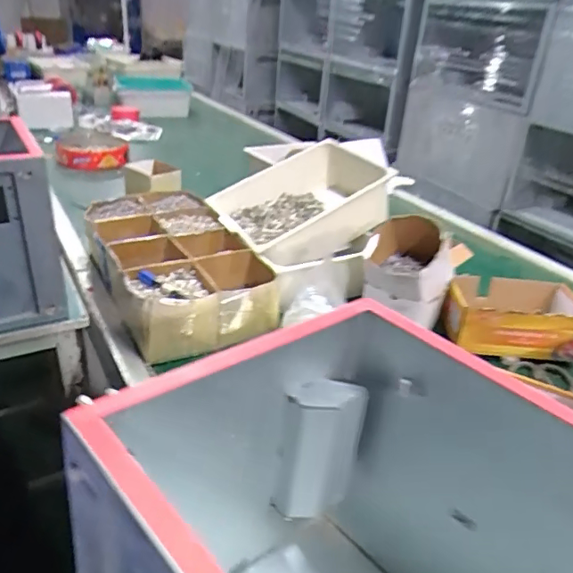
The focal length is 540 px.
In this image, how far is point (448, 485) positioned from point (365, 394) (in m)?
0.12

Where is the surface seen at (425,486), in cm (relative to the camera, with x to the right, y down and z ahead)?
(13.9, 19.9, 53.5)

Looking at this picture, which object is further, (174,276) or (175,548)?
(174,276)

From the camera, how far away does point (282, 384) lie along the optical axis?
510 mm

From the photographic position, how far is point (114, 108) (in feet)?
7.11

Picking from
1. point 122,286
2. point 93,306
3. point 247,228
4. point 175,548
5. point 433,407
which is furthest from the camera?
point 247,228

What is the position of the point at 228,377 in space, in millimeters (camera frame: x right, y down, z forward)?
(-56, 88, 518)

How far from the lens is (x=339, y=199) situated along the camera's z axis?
1.32m

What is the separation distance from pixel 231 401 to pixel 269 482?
0.348 feet

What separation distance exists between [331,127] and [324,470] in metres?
2.15

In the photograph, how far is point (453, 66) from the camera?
5.826 feet

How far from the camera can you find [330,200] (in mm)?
1338

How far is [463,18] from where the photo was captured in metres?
1.84

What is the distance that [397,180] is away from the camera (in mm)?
1706

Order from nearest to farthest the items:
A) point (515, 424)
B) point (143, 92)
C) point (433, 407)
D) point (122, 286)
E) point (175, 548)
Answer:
point (175, 548)
point (515, 424)
point (433, 407)
point (122, 286)
point (143, 92)

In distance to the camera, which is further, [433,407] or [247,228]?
[247,228]

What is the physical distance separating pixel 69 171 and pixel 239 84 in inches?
54.73

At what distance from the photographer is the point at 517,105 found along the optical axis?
64.95 inches

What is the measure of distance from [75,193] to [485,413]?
4.587 ft

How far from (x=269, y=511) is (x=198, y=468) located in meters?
0.09

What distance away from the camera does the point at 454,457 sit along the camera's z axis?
50.5cm

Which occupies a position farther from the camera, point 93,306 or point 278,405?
point 93,306

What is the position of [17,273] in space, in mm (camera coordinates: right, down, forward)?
(-470, -23, 936)
